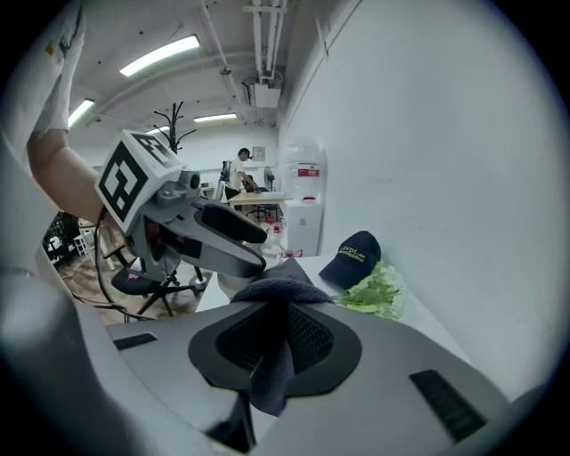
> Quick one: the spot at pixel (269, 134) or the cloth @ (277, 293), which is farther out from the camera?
spot at pixel (269, 134)
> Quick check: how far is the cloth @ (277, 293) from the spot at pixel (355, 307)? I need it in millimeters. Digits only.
283
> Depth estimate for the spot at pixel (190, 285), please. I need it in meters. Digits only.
1.170
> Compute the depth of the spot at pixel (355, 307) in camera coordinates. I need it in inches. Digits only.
10.8
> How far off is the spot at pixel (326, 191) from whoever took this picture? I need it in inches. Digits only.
40.1
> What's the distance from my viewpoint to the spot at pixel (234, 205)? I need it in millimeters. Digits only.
1886
